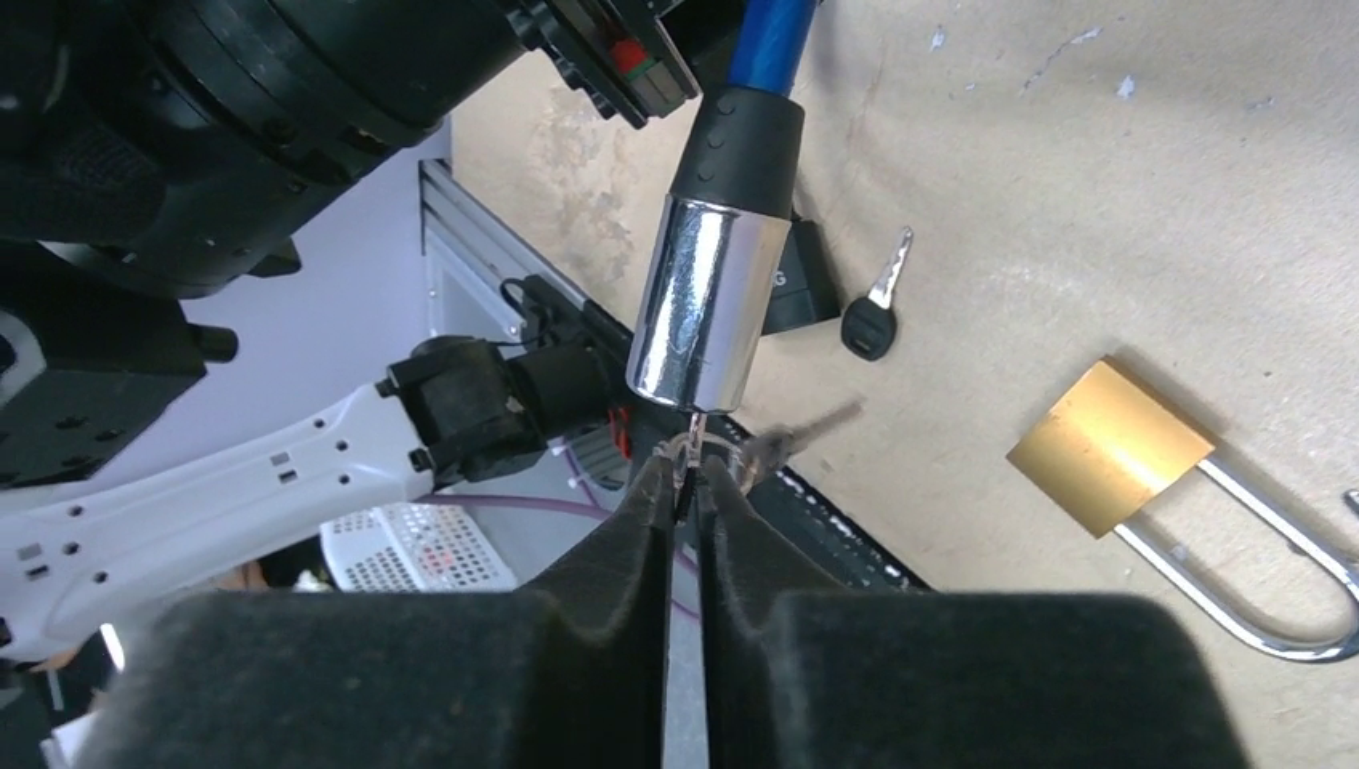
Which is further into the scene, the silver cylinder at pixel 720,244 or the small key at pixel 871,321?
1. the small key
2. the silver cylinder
1
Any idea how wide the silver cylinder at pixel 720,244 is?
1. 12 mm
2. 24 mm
2
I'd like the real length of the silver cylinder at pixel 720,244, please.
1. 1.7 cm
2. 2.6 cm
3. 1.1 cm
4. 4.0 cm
4
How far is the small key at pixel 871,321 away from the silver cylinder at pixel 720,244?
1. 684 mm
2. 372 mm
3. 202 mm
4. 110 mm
3
